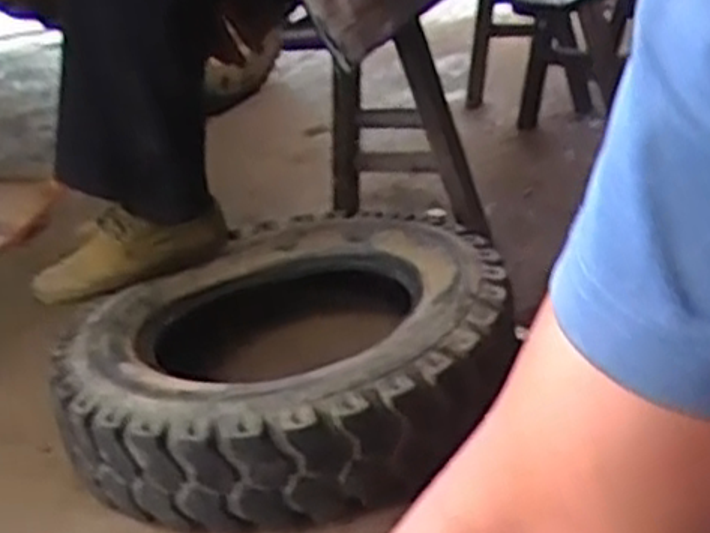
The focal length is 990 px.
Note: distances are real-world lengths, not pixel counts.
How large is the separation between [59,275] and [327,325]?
1.109 feet

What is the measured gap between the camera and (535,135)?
2.068 m

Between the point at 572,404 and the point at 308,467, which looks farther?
the point at 308,467

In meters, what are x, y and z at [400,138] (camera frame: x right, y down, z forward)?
(0.065, -0.182, 1.414)

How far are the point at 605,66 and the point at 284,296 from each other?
1.143 metres

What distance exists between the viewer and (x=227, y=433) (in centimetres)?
91.4

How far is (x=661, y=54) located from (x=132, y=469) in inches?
31.70

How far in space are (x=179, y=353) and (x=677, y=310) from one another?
104.7cm

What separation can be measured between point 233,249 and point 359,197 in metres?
0.363

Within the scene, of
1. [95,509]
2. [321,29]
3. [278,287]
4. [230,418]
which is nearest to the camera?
[230,418]

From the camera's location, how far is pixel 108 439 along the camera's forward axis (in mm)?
980

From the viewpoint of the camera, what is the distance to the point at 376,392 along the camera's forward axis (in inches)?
36.88

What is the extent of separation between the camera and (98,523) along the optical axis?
1040 millimetres

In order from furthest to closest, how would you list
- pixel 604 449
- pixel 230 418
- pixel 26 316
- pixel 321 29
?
pixel 26 316
pixel 321 29
pixel 230 418
pixel 604 449

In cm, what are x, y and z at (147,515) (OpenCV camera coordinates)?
(-20.4, 24.6, 99.2)

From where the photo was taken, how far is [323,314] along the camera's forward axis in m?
1.275

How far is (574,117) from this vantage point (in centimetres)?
207.1

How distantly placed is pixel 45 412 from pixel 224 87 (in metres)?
1.149

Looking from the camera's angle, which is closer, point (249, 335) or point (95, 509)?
point (95, 509)

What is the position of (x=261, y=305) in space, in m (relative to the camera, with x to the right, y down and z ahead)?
(-0.119, 0.050, 1.281)

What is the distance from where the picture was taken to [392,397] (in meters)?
0.937

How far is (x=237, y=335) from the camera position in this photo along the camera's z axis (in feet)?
4.145

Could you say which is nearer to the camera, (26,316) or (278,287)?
(278,287)
